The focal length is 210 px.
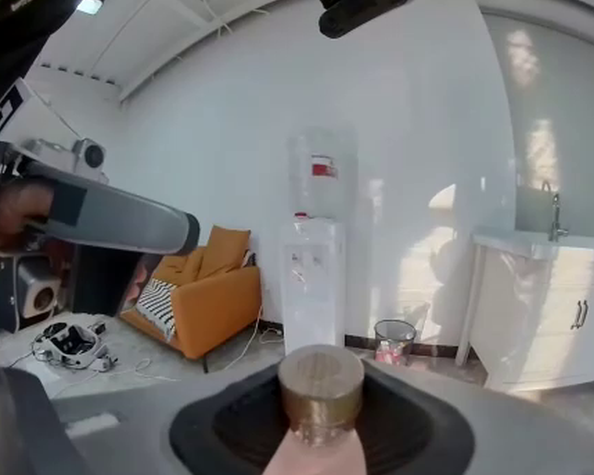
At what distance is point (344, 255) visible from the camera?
1.216 meters

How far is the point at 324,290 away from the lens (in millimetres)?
1045

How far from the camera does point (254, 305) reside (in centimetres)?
150.6

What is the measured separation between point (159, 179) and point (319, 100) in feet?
5.998

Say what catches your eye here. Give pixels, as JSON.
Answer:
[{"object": "white cabinet", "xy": [562, 310]}, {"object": "water dispenser", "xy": [315, 254]}, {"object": "small container", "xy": [317, 441]}]

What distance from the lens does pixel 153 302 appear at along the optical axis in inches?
49.69

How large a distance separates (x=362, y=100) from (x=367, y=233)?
845 mm

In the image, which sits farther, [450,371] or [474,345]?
[450,371]

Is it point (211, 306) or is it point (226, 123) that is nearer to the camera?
point (211, 306)

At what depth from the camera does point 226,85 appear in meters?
1.597

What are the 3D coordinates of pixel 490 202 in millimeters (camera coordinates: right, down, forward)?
(1084, -220, 891)

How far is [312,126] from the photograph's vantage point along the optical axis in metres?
1.307

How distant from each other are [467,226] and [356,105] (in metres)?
0.991

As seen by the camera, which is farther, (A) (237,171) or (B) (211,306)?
(A) (237,171)

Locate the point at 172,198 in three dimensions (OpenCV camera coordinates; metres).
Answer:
(-1.266, -0.404, 1.985)

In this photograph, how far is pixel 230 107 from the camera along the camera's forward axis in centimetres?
158.5

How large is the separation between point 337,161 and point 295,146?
239 millimetres

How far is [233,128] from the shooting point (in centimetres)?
158.3
